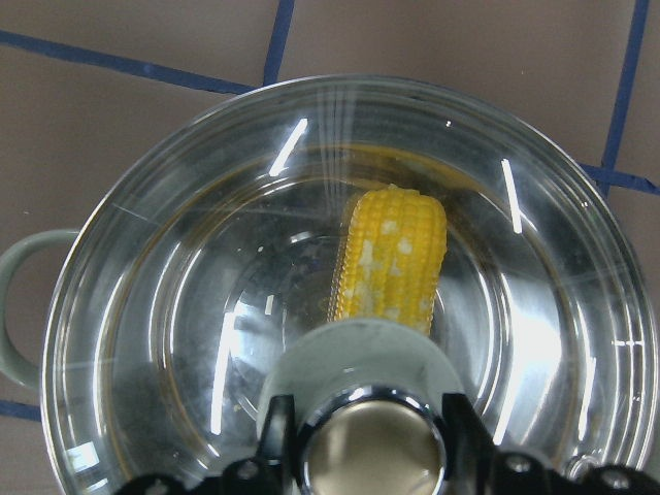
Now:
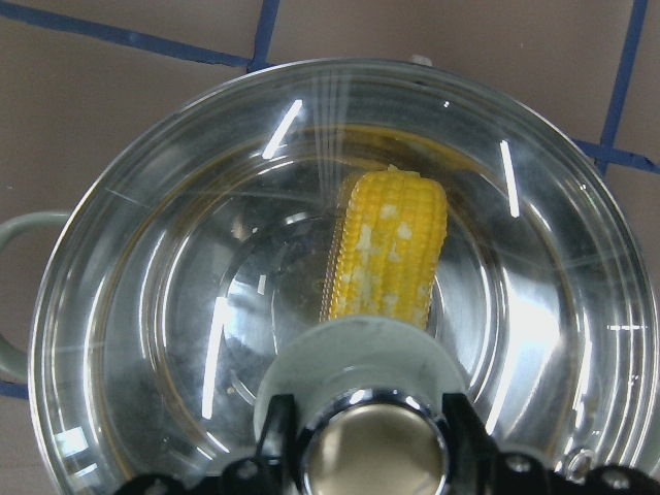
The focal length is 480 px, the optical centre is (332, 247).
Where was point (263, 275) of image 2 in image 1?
[270, 296]
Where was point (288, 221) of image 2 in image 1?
[293, 239]
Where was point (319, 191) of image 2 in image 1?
[325, 214]
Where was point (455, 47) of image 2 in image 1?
[457, 75]
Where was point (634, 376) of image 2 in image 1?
[635, 395]
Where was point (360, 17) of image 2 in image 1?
[364, 47]
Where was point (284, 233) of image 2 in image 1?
[290, 253]
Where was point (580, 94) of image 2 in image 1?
[580, 118]
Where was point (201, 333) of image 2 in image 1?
[210, 354]
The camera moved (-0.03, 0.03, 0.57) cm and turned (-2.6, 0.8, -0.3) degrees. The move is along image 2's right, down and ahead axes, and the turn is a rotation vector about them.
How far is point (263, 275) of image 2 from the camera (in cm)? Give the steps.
Match in image 1: (270, 296)
Lens distortion: small
Without the rotation = (270, 296) rotated by (2.6, -0.8, 0.3) degrees = (263, 274)
Parallax in y = 274 - 275 = -1 px, too small to triangulate
Estimated depth: about 28.3 cm
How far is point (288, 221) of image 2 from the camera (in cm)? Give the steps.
Match in image 1: (293, 239)
Lens distortion: small
Without the rotation = (293, 239) rotated by (2.6, -0.8, 0.3) degrees = (286, 217)
Parallax in y = 217 - 221 = -4 px, too small to triangulate
Estimated depth: about 27.4 cm
